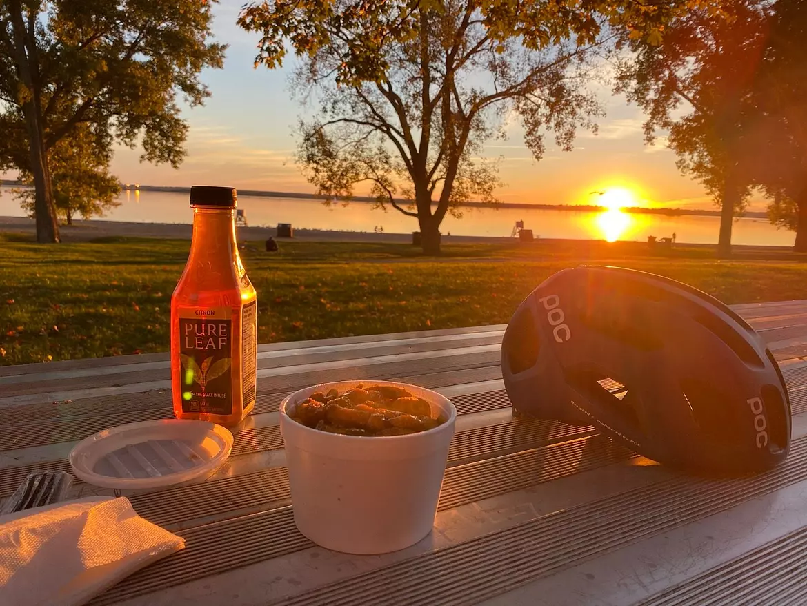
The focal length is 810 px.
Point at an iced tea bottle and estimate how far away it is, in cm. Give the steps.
Location: (213, 318)
Edge pixels: (213, 188), (213, 422)
Apparent size = 422 - 188 = 234 px
Physical size ≈ 20.8 cm
Distance from the camera = focal length · physical size / apparent size = 810 · 20.8 / 234 = 72.0 cm
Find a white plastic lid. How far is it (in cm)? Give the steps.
Location: (150, 454)
Edge pixels: (71, 464), (231, 443)
Apparent size = √((231 - 71)² + (464 - 443)²) = 161 px
Physical size ≈ 13.0 cm
Distance from the camera = focal length · physical size / apparent size = 810 · 13.0 / 161 = 65.4 cm
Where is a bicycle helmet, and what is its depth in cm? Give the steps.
Location: (649, 370)
Edge pixels: (513, 314), (789, 426)
Apparent size = √((789 - 513)² + (426 - 314)²) = 298 px
Physical size ≈ 24.6 cm
Distance from the camera = focal length · physical size / apparent size = 810 · 24.6 / 298 = 66.9 cm
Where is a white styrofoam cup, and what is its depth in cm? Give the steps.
Location: (365, 477)
Edge pixels: (290, 481), (445, 471)
Apparent size = √((445 - 290)² + (481 - 471)²) = 155 px
Physical size ≈ 10.2 cm
Distance from the camera = focal length · physical size / apparent size = 810 · 10.2 / 155 = 53.3 cm
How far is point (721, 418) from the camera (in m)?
0.650
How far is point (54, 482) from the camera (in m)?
0.587
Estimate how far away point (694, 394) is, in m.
0.657
